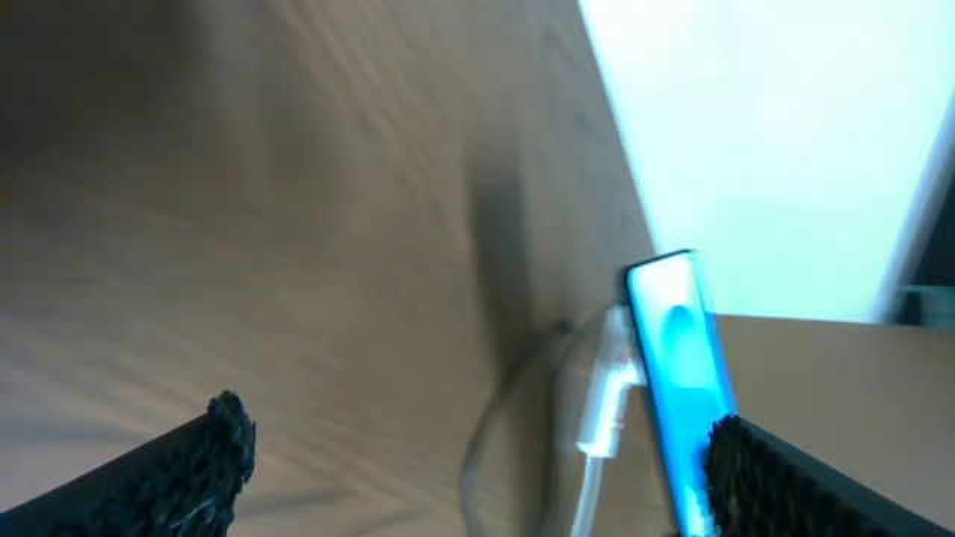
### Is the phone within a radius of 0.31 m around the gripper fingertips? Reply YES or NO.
YES

